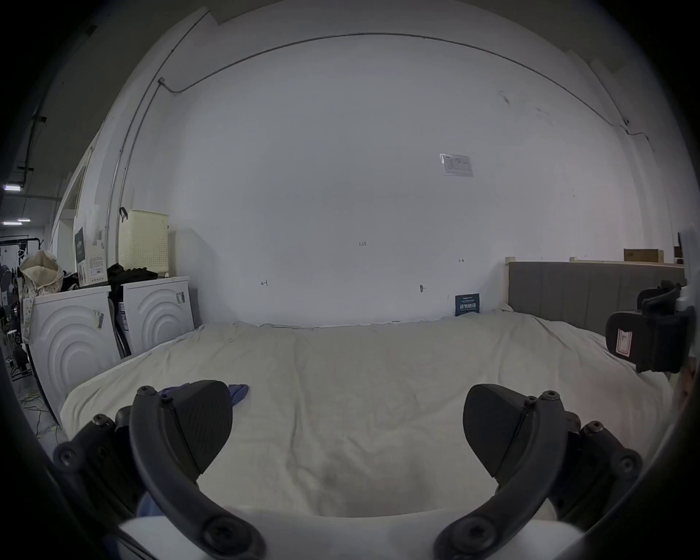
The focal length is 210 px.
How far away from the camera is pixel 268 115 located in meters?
1.176

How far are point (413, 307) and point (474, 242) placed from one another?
1.898ft

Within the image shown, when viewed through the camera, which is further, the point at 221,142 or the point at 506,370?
the point at 221,142

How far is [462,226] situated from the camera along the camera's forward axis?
1.155 meters

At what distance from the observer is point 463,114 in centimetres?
107.0

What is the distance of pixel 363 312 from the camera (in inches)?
48.53

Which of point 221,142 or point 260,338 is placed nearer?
point 260,338

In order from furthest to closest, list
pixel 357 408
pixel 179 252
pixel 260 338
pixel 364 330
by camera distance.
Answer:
pixel 179 252
pixel 364 330
pixel 260 338
pixel 357 408

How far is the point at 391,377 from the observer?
550 millimetres

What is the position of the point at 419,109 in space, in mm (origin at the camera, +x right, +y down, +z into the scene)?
(494, -1223, 1099)

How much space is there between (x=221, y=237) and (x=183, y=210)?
53.3 centimetres

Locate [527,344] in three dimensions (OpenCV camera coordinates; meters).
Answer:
(0.650, 0.233, 0.560)

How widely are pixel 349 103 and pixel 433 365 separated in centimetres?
165.1

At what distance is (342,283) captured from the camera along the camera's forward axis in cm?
123.2

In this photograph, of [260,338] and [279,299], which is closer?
[260,338]

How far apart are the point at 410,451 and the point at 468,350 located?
0.483 m

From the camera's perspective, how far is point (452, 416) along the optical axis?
35.0cm

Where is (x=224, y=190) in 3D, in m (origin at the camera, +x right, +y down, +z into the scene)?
(-0.918, -0.666, 1.248)

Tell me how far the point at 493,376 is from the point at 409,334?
0.481 m

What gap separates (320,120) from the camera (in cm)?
115.7

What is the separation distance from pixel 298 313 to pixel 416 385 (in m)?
0.921

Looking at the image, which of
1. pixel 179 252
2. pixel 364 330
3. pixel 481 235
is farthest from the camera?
pixel 179 252

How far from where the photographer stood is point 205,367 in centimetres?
58.7
